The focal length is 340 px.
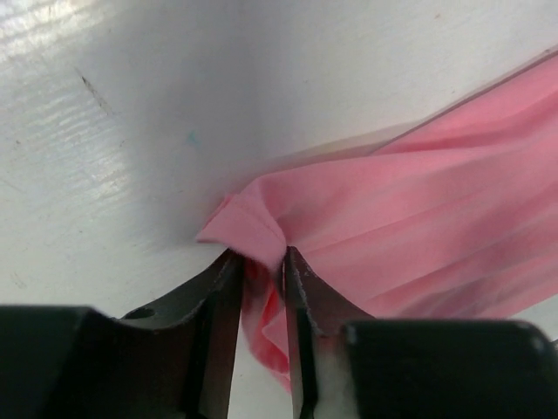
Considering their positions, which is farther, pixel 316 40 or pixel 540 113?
pixel 540 113

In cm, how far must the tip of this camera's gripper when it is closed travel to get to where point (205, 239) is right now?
2.6

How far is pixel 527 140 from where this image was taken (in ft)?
0.54

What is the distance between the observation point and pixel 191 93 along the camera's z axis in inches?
4.59

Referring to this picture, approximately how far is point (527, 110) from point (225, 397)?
7.09 inches

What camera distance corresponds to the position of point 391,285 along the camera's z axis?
0.19 meters

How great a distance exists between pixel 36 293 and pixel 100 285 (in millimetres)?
25

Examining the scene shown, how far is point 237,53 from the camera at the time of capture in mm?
114

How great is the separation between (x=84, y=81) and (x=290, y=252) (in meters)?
0.09

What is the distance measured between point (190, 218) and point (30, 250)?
0.06m

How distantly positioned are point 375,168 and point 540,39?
0.295ft

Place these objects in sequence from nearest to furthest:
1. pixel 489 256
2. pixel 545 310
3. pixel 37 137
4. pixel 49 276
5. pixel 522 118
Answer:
pixel 37 137, pixel 49 276, pixel 522 118, pixel 489 256, pixel 545 310

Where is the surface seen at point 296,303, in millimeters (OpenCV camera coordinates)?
(5, 24, 89)

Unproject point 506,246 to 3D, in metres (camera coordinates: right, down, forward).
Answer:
(0.140, 0.021, 0.207)

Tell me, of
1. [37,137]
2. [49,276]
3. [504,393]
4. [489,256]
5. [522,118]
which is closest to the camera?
[504,393]

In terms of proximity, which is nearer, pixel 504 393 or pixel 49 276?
pixel 504 393

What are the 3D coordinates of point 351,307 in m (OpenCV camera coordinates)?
(0.018, 0.023, 0.083)

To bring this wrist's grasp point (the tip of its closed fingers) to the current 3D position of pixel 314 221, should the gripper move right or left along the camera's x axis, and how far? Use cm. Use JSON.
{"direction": "right", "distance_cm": 2.3}

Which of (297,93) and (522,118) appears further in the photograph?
(522,118)

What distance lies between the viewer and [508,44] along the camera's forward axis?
0.467ft

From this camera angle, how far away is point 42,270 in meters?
0.14

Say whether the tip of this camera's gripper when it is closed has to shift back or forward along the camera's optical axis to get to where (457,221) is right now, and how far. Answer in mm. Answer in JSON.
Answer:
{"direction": "forward", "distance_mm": 34}

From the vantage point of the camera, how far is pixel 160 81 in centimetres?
11.2

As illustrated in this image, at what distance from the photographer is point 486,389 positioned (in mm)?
29

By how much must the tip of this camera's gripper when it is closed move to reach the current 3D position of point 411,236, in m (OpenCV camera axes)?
(0.077, -0.005, 0.030)

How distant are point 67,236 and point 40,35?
7.0 cm

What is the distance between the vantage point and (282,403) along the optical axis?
0.25 m
